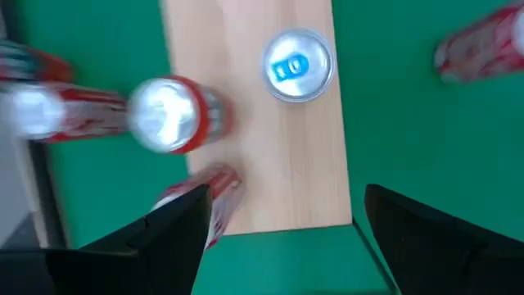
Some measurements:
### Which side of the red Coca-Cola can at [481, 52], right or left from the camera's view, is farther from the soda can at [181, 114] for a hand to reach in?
right

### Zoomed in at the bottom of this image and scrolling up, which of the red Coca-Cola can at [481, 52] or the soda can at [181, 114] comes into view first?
the soda can

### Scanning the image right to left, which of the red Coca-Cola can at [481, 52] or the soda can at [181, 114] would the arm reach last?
the soda can

